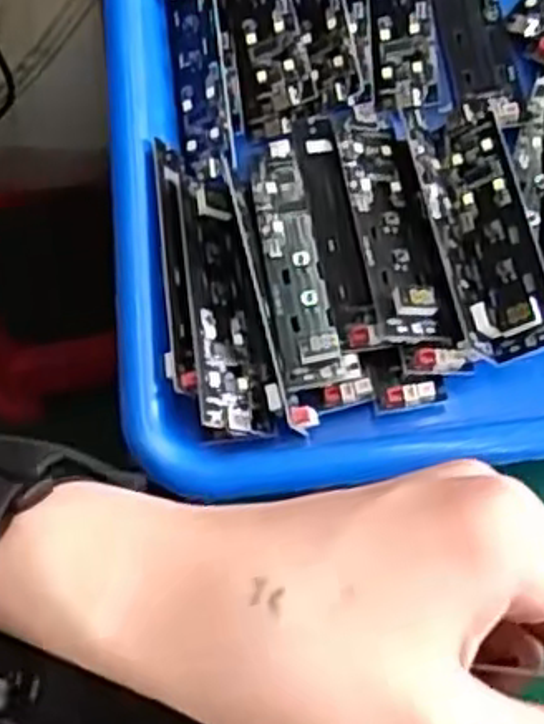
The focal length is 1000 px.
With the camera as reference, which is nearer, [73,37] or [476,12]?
[476,12]

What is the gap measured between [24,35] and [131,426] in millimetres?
365

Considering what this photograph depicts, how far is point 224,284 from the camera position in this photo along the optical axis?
0.332m

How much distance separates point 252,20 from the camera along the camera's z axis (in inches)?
14.59

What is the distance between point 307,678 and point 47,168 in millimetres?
503

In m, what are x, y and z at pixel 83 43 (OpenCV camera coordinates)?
(-0.109, -0.185, 0.587)

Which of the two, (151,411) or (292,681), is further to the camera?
(151,411)

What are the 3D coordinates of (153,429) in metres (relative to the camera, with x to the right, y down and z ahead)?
(-0.036, 0.021, 0.305)

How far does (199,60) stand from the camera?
0.363 metres

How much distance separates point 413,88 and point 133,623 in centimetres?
22.4

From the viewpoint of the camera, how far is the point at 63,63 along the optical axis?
1.922ft

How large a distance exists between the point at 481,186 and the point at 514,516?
0.492 feet

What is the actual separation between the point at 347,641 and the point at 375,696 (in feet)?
0.041

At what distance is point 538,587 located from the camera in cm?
21.8

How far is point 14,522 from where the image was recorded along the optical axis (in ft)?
0.782

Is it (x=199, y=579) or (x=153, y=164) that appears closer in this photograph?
(x=199, y=579)

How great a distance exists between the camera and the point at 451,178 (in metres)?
0.341

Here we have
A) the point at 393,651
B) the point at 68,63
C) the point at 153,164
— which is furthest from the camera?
the point at 68,63

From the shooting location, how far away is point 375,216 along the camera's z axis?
1.081 ft

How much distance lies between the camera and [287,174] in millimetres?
348

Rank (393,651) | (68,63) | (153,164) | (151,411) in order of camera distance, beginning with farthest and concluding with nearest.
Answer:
1. (68,63)
2. (153,164)
3. (151,411)
4. (393,651)

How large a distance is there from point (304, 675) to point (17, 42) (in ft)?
1.560

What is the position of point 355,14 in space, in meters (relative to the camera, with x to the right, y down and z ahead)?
(0.031, -0.129, 0.371)
